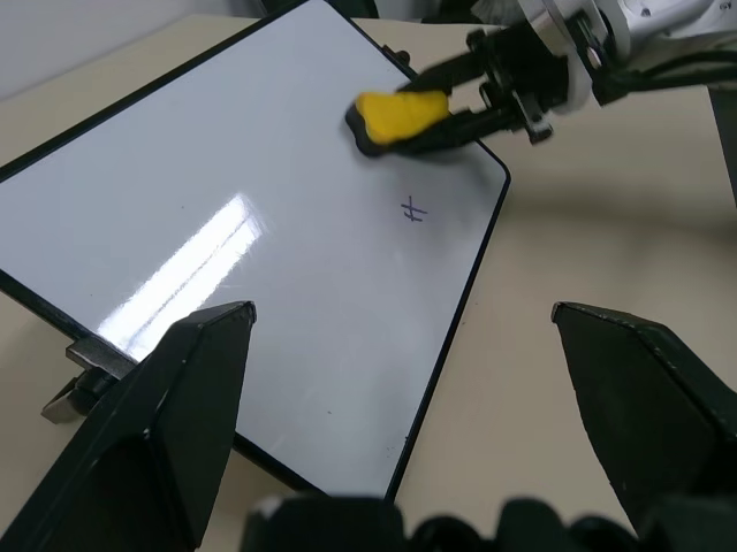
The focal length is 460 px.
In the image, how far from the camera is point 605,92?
235 millimetres

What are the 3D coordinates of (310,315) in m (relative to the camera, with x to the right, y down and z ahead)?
(-0.026, 0.017, 0.205)

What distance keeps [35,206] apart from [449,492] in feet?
0.643

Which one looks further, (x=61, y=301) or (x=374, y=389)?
(x=374, y=389)

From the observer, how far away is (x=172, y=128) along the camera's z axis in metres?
0.201

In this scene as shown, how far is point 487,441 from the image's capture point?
0.685 feet

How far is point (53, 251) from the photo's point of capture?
0.513ft

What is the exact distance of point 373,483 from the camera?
0.191 metres

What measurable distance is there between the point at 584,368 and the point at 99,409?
86 millimetres

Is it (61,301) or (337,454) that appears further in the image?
(337,454)

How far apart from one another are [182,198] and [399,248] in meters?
0.114

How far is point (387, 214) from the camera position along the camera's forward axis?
0.846 ft

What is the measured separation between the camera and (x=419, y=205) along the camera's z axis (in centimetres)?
27.6

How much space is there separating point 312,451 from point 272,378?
0.033 metres

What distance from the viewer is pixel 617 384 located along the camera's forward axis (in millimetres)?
79

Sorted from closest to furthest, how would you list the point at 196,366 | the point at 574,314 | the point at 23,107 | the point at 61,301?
the point at 196,366, the point at 574,314, the point at 61,301, the point at 23,107

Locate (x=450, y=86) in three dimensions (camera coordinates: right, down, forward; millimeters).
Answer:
(52, -121, 285)

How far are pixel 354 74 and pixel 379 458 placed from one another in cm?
22.9

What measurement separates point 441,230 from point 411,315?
2.59 inches

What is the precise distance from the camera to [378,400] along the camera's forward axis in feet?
0.682

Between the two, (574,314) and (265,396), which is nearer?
(574,314)

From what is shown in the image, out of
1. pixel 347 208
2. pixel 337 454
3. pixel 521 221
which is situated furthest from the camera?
pixel 521 221

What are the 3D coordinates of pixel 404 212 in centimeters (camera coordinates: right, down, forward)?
(2.1, -3.8, 26.6)
